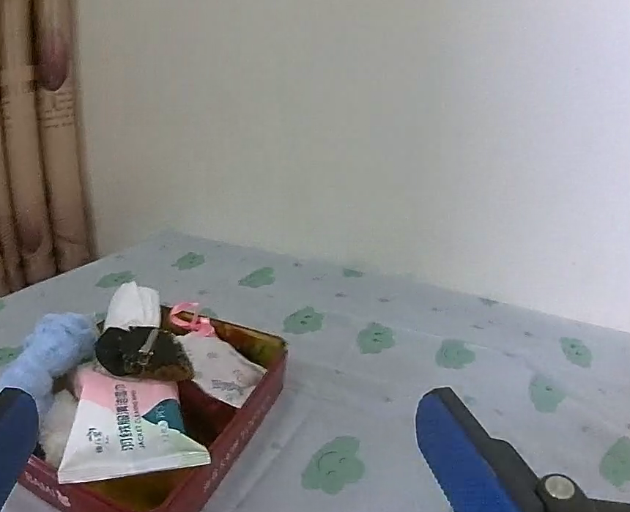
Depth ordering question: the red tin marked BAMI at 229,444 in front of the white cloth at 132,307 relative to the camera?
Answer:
Yes
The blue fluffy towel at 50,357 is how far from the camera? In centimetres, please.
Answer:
The depth is 27.7cm.
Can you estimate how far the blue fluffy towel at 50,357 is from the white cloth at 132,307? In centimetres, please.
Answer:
I'd say 10.7cm.
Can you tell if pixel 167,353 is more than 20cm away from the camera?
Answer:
Yes
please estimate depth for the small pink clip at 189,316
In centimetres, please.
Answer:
41.0cm or so.
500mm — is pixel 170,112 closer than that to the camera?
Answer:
No
